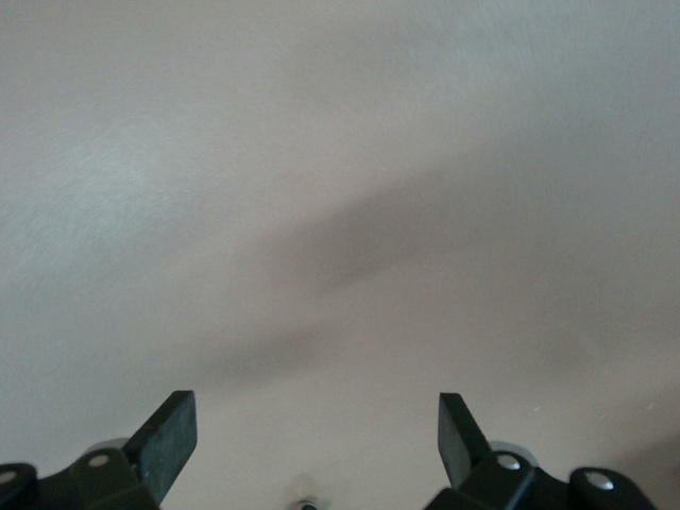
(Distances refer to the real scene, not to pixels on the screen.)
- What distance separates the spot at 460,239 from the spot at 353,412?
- about 13.0 cm
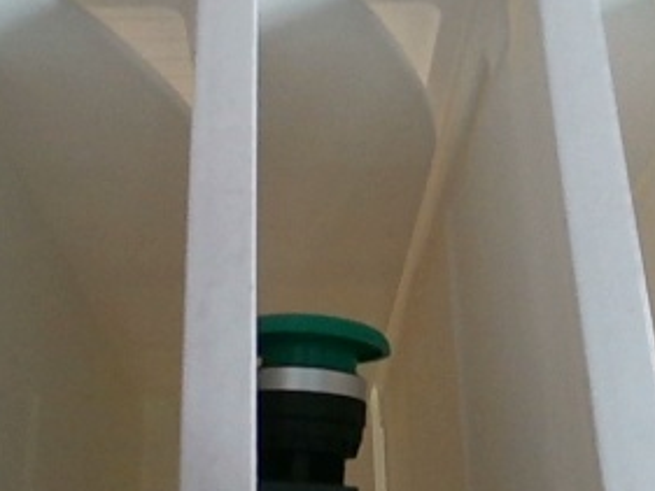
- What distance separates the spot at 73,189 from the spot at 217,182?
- about 12.1 cm
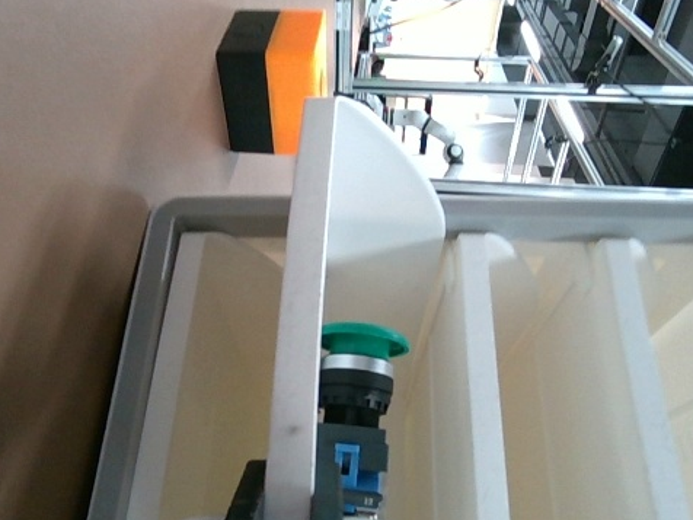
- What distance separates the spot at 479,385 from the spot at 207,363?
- about 12.9 cm
